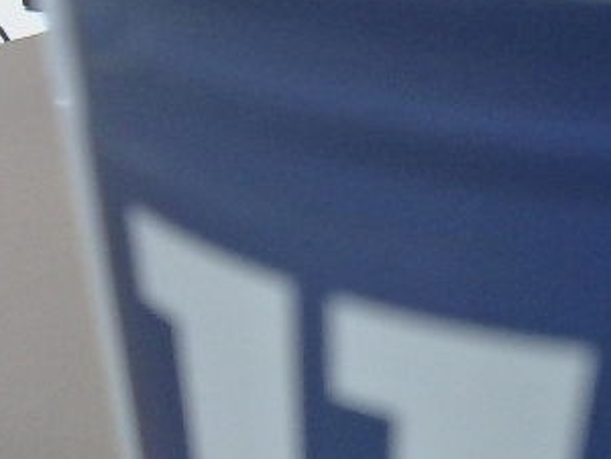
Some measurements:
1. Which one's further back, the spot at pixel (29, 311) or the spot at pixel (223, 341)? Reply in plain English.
The spot at pixel (29, 311) is deeper.
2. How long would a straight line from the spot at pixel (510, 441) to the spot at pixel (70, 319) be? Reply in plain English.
The distance is about 296 millimeters.
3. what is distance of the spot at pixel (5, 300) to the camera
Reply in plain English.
I'd estimate 397 millimeters.
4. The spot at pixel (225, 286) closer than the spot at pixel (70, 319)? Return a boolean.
True
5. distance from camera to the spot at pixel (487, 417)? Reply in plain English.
Close to 117 millimeters.
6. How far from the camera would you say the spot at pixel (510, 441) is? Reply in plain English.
116 millimeters or so.
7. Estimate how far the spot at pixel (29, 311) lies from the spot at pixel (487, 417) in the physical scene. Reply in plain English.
I'd say 304 millimeters.
